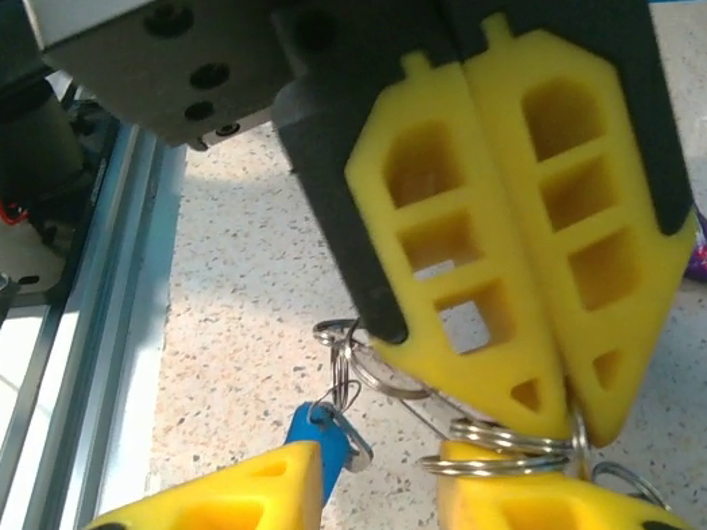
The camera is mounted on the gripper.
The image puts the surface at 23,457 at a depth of 9.2 inches.
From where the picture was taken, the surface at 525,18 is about 2.8 inches away.
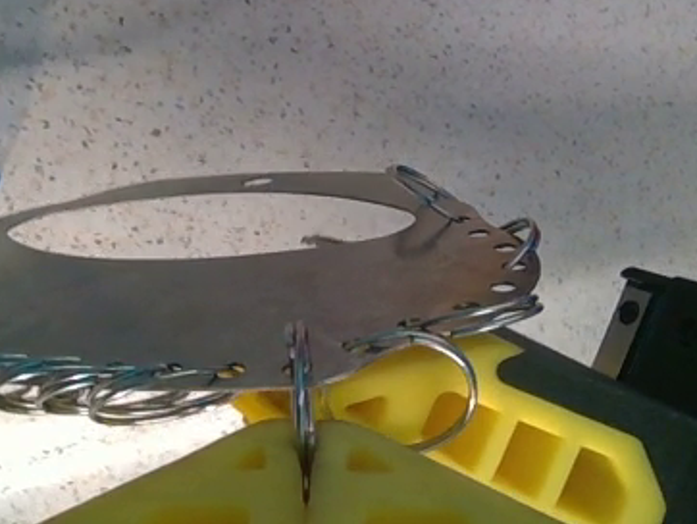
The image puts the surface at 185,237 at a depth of 12.9 inches.
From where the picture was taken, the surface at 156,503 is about 2.9 inches away.
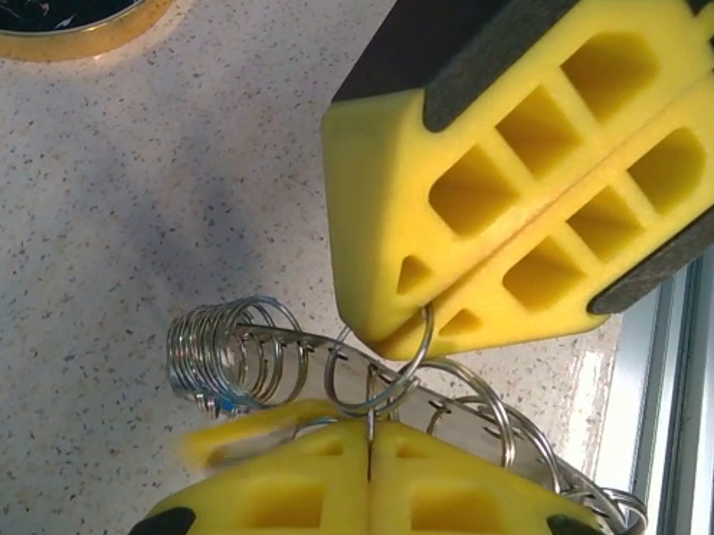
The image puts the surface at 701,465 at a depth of 10.7 inches.
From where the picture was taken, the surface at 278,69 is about 14.2 inches away.
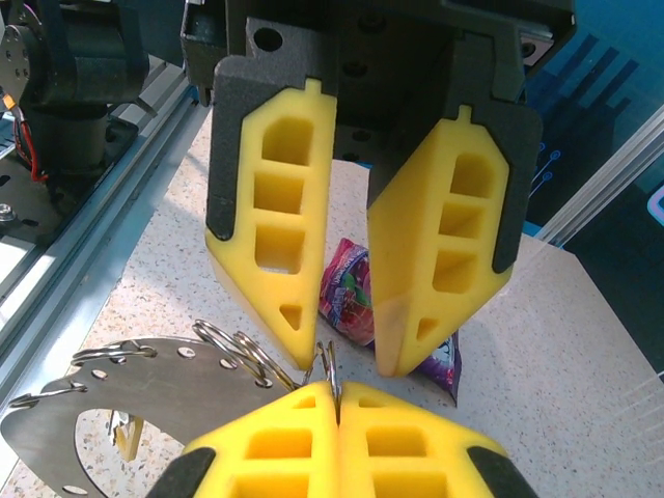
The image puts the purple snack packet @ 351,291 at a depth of 15.0 inches.
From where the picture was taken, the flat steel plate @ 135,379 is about 4.5 inches away.
